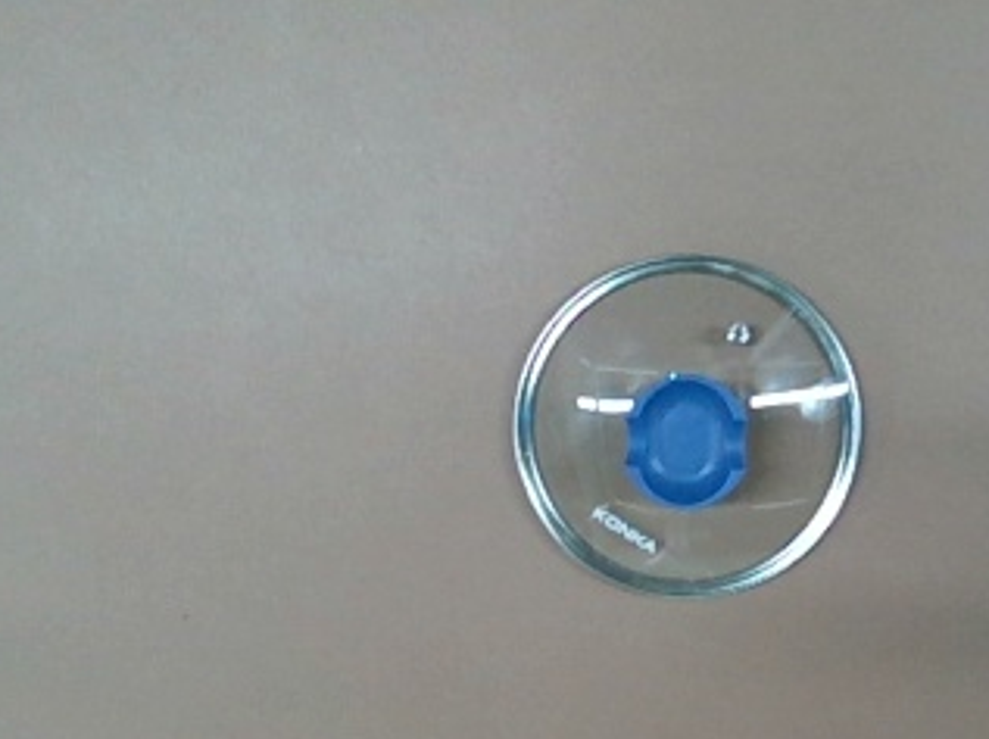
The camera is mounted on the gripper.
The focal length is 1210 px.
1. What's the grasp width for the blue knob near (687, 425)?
5.1 centimetres
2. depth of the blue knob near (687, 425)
55.5 centimetres
